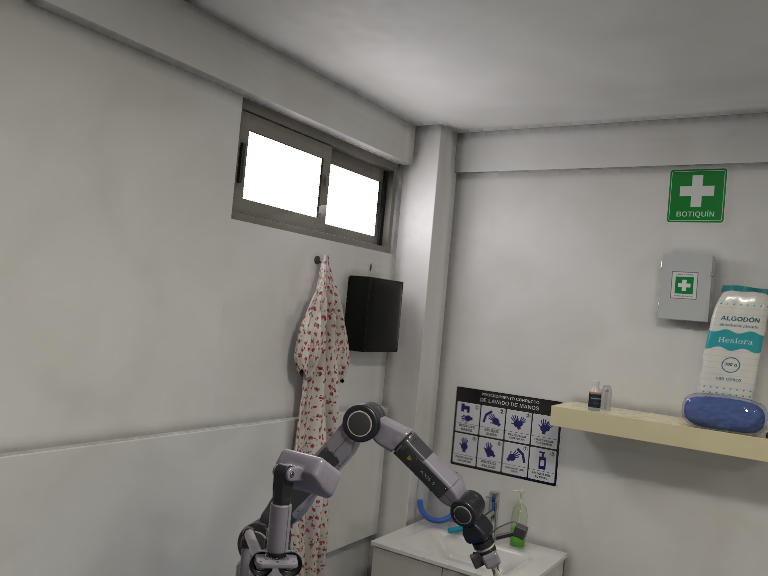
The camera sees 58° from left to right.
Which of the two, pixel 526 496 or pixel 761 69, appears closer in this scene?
pixel 761 69

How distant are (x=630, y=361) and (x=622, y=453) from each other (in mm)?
345

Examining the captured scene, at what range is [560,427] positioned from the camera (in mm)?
2744

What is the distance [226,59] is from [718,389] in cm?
191.4

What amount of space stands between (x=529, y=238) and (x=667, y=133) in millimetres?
650

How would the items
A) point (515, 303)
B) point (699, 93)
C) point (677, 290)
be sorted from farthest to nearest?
point (515, 303) > point (677, 290) > point (699, 93)

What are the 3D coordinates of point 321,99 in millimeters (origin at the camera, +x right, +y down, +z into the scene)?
(-219, -662, 2452)

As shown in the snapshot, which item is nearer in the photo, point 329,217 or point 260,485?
point 260,485

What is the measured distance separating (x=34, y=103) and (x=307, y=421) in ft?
4.351

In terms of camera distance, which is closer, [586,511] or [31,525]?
[31,525]

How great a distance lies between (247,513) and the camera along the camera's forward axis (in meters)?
2.273

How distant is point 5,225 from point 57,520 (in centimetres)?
72.2

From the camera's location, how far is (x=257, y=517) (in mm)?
2315

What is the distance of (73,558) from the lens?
174.9 cm

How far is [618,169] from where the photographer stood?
2.702 metres

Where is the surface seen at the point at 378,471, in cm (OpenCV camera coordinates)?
(-2.3, 77.0, 293.3)

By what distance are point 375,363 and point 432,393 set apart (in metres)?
0.292

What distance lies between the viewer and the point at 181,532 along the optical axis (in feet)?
6.697

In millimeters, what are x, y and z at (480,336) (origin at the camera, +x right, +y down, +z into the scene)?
(409, 205, 2959)

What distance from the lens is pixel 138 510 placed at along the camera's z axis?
1907 millimetres

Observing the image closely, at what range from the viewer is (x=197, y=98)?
2.041 m

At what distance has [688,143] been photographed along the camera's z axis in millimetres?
2546

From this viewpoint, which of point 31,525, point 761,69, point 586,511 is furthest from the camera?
point 586,511
